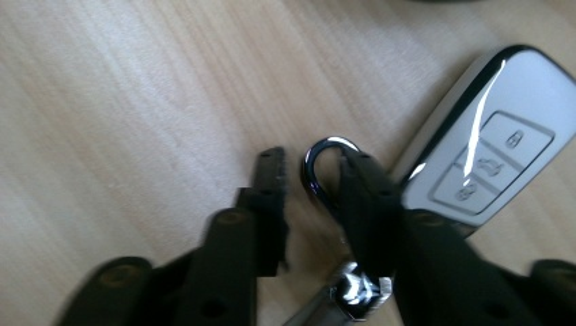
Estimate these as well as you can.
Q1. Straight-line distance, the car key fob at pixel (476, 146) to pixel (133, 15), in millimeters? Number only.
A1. 124

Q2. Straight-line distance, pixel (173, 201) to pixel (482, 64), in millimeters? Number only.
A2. 119

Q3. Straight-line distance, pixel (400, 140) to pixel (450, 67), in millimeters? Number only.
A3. 30

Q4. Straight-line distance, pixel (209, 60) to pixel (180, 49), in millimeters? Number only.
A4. 11

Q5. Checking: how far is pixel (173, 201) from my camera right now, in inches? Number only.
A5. 4.4

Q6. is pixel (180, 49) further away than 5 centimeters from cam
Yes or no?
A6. yes

